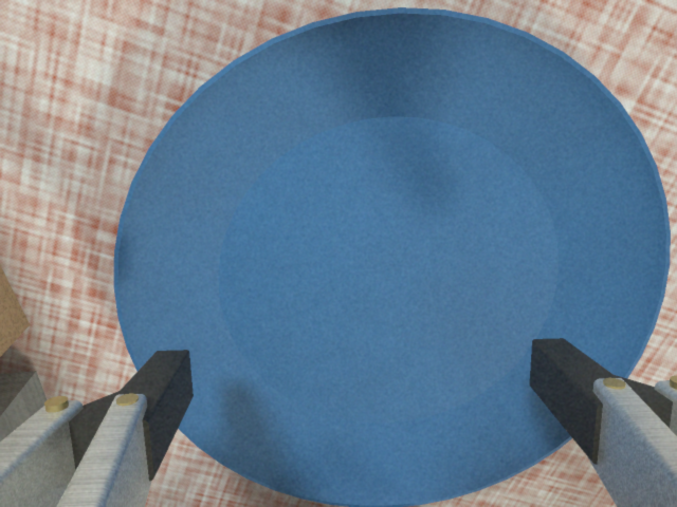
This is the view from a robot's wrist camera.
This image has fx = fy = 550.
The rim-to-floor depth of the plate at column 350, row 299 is 1.3 cm.
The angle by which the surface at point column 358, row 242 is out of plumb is 90 degrees.
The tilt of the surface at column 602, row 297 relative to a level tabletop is 23 degrees.
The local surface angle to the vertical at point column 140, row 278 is 62 degrees.
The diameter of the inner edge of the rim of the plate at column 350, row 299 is 16.9 cm.
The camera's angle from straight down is 23 degrees.
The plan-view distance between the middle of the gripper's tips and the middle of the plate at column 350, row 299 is 1.4 cm.
